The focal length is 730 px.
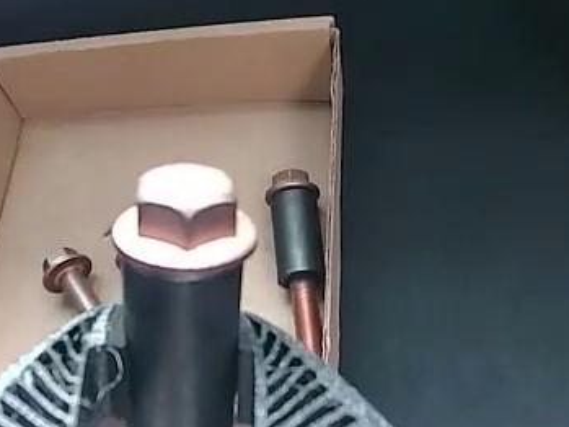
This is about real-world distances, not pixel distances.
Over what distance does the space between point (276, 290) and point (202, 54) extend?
0.108m

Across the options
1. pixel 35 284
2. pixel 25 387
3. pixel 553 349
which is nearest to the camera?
pixel 25 387

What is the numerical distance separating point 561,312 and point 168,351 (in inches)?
8.05

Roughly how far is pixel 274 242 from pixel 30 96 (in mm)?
146

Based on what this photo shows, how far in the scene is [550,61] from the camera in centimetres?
32.8

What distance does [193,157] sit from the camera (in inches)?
13.04

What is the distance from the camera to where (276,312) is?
0.286 m

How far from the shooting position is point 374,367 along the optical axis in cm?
27.2

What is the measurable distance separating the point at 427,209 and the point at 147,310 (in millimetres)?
216

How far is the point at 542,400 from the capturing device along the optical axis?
0.842 ft

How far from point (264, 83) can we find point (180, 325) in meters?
0.236

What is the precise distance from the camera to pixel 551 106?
0.316 meters

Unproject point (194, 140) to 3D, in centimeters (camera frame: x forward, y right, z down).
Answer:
(33.5, -4.1, -3.3)

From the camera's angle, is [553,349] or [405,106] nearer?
[553,349]

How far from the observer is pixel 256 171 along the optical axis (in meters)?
0.321

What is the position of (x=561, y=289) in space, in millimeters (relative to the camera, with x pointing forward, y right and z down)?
(276, 99, 27)

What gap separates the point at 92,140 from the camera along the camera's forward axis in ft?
1.134

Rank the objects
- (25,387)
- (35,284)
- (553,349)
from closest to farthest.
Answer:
(25,387), (553,349), (35,284)

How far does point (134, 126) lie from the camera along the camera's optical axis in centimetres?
34.5

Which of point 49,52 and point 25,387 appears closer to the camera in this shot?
point 25,387

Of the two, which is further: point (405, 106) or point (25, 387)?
point (405, 106)

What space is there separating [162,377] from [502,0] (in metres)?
0.297

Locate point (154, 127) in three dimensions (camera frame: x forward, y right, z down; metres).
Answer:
(0.343, -0.061, -0.040)
